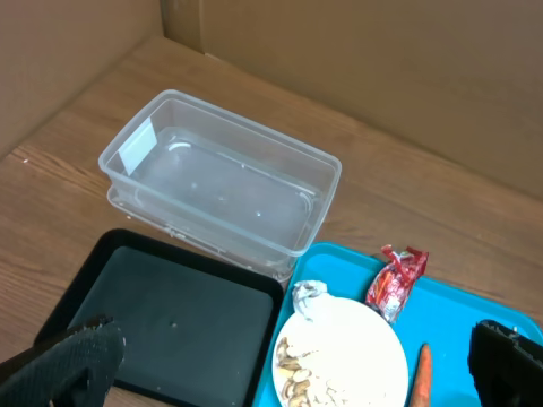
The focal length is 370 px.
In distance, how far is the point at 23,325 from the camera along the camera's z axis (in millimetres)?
488

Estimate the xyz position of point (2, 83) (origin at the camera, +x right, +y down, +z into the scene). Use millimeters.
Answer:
(-398, -179, 570)

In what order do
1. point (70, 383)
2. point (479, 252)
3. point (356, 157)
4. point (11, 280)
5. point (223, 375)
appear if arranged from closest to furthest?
point (70, 383) < point (223, 375) < point (11, 280) < point (479, 252) < point (356, 157)

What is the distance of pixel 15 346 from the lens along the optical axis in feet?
1.553

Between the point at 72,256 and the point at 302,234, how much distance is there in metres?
0.341

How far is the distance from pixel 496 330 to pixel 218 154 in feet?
2.018

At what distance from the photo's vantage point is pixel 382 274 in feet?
1.816

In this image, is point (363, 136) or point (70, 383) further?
point (363, 136)

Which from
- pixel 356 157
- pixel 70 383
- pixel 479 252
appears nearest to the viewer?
pixel 70 383

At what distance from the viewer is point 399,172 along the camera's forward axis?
71.2cm

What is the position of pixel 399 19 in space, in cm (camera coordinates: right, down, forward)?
(21.2, -30.3, 59.1)

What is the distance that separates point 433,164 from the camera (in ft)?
2.416

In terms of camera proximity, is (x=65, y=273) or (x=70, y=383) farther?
(x=65, y=273)

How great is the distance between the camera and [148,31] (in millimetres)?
825

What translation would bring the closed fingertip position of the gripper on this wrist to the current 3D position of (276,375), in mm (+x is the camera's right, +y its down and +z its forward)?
(2, 191, 382)

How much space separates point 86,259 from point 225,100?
0.407 metres

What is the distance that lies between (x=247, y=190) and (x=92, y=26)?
408 mm

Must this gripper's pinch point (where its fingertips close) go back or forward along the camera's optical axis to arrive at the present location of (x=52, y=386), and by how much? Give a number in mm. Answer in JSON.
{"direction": "back", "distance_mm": 22}

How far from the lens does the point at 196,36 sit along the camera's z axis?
81.7 cm

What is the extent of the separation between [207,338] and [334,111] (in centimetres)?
52.2

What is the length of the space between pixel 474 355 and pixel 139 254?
526 mm

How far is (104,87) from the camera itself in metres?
0.734

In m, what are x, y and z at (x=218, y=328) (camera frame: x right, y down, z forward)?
(-0.071, 0.172, 0.512)

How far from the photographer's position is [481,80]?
1.965 feet

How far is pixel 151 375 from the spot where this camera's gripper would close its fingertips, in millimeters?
447

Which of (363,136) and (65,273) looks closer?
(65,273)

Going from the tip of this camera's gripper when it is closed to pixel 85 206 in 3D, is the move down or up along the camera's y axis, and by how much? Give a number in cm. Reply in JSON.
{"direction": "up", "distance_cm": 3.0}
